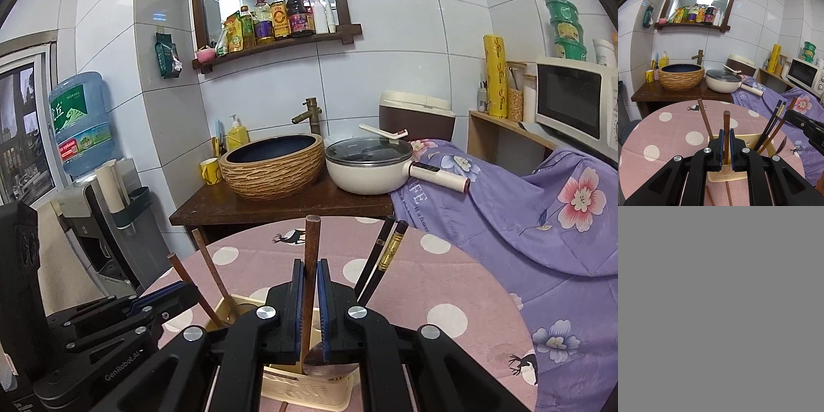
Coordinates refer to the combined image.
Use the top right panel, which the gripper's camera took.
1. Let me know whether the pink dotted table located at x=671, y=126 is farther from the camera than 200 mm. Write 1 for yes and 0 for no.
1
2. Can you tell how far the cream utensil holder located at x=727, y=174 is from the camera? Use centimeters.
17.9
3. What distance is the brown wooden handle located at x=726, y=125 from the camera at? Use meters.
0.129
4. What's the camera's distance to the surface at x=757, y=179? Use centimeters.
4.3
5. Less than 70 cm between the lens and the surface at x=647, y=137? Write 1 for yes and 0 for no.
1
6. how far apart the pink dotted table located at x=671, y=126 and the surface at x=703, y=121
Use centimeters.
14.8
